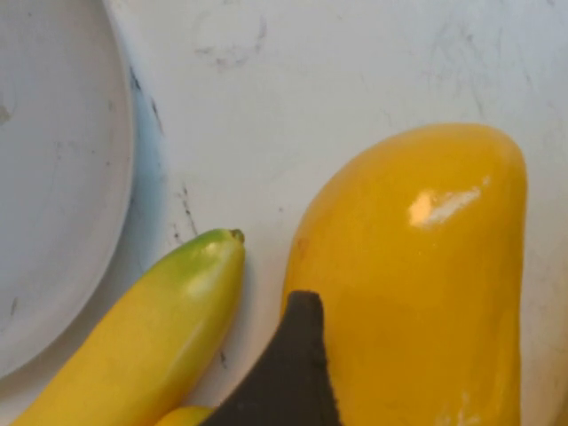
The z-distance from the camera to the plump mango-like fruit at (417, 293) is 11.2 cm.
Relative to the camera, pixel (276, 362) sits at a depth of 8.0 cm.
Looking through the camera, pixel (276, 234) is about 17.2 cm away.
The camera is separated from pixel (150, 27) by 16.7 cm.
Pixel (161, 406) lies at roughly 15.2 cm from the camera.
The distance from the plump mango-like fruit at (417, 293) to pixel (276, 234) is 6.8 cm.
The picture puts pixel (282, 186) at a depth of 16.8 cm.
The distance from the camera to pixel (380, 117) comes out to 15.9 cm.
